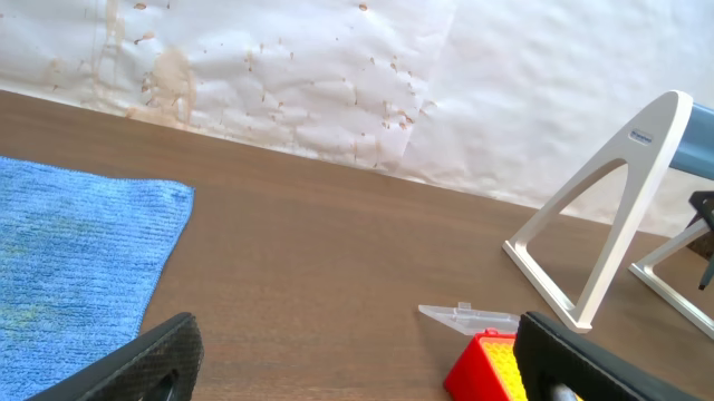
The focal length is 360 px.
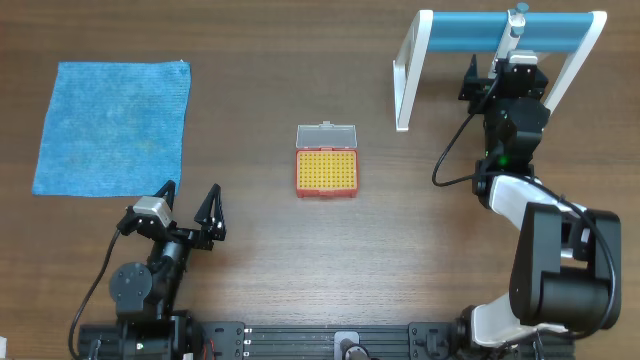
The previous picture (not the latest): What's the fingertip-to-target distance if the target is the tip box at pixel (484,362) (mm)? 234
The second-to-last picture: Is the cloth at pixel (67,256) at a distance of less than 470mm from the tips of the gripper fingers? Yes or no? Yes.
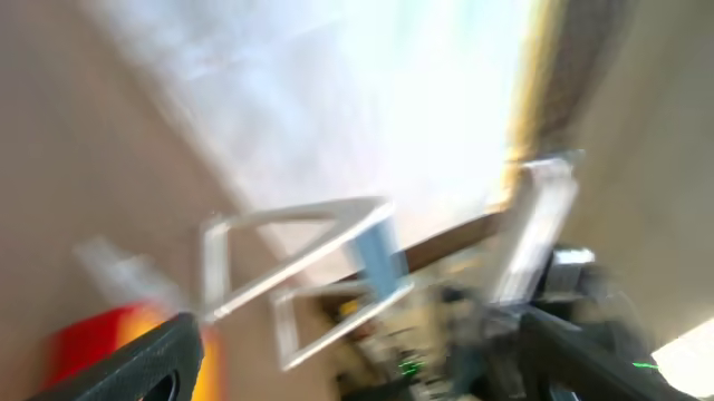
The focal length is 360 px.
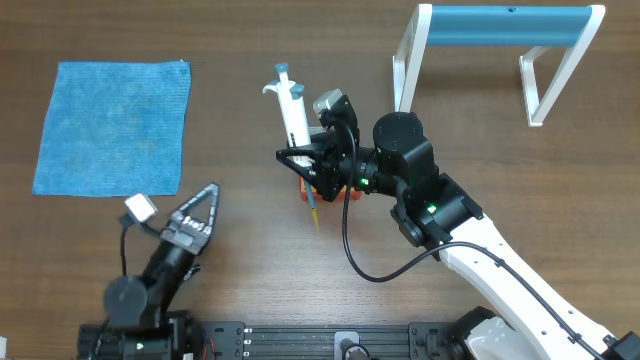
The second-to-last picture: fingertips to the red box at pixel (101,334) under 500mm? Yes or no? Yes.
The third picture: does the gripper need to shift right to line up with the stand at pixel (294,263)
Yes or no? No.
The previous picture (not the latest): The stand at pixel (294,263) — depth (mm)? 492
